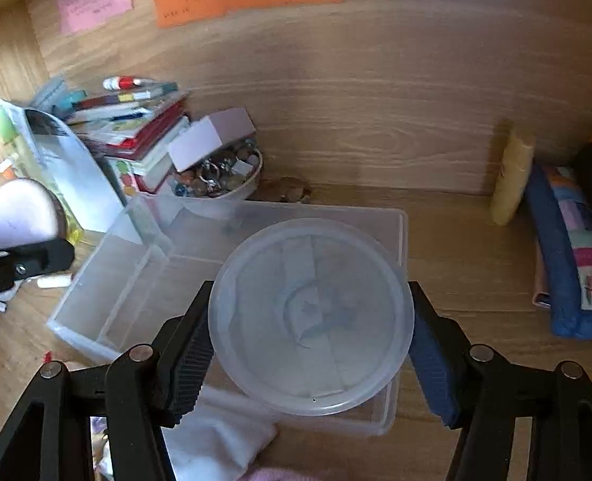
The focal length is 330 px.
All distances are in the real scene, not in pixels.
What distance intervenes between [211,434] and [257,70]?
0.327 meters

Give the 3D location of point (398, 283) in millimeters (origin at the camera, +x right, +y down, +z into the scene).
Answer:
(32, 14, 98)

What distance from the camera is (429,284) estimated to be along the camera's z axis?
0.275 m

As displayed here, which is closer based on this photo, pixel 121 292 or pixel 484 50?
pixel 484 50

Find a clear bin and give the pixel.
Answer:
[143,278]

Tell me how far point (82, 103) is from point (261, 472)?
435mm

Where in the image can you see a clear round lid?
(311, 316)

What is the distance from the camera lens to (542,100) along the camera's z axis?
0.764ft

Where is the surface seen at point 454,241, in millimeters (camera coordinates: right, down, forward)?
(157, 4, 302)

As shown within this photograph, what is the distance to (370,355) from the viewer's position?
0.090 metres

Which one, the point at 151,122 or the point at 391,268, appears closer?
the point at 391,268

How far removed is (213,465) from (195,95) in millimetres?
364

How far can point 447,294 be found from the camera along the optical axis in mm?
263

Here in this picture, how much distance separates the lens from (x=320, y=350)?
3.62 inches

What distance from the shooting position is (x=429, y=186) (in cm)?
35.1

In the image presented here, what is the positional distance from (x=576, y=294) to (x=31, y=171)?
1.833ft

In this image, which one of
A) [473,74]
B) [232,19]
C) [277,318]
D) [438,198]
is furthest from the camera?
[438,198]

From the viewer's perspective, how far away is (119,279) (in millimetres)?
283

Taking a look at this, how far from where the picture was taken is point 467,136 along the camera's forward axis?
11.56 inches
